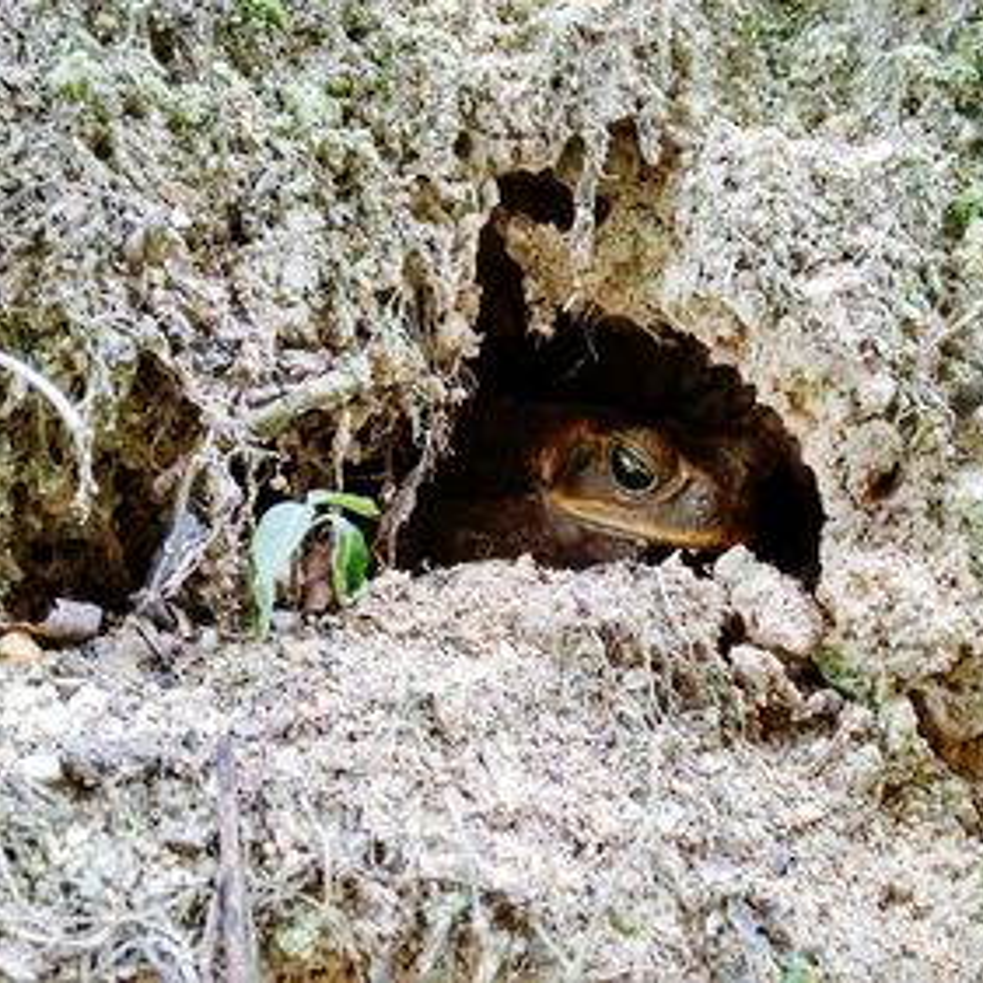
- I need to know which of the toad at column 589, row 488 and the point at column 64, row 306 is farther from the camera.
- That's the toad at column 589, row 488.
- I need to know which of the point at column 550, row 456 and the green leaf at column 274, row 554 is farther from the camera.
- That's the point at column 550, row 456.
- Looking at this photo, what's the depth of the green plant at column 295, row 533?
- Maybe 0.677 metres.
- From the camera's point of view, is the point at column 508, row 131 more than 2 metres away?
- No.
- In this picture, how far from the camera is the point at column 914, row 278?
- 0.730 metres from the camera.
